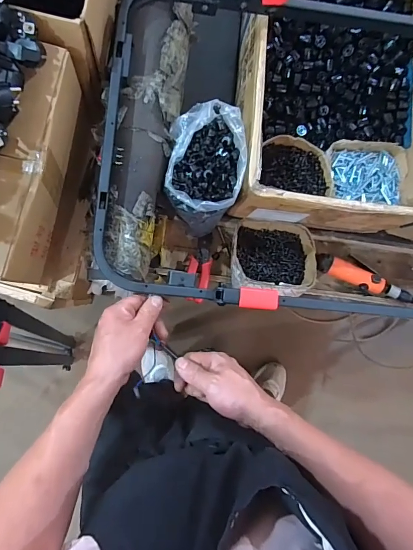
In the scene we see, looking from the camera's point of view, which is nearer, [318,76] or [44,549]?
[44,549]

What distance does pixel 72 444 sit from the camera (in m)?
0.427

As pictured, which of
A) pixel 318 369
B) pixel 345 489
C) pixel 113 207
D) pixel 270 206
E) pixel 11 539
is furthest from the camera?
pixel 318 369

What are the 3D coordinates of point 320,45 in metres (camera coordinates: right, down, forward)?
(0.228, -0.468, 0.750)

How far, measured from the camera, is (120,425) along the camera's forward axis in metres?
0.598

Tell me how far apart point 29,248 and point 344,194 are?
1.938 feet

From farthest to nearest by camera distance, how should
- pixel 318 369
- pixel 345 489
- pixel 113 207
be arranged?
pixel 318 369 → pixel 113 207 → pixel 345 489

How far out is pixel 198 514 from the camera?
1.086 feet

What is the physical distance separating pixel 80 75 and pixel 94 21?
80mm

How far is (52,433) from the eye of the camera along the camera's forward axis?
0.424 meters

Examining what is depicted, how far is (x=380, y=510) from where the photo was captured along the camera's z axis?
42.1 cm

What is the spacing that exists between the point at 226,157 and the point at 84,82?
26.4 cm

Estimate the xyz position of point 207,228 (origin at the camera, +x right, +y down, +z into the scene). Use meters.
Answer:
(-0.001, -0.095, 0.739)

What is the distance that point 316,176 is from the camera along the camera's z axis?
73.9 cm

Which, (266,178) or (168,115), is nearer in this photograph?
(168,115)

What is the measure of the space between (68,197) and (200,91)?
41.3 cm

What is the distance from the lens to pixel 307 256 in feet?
2.534

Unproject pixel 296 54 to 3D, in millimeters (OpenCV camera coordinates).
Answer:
(181, -453, 751)

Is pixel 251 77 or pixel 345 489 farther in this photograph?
pixel 251 77

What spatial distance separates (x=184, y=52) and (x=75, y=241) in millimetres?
401

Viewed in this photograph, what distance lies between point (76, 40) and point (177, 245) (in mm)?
428

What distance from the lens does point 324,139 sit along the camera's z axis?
77.1cm

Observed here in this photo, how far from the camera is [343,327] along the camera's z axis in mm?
1446
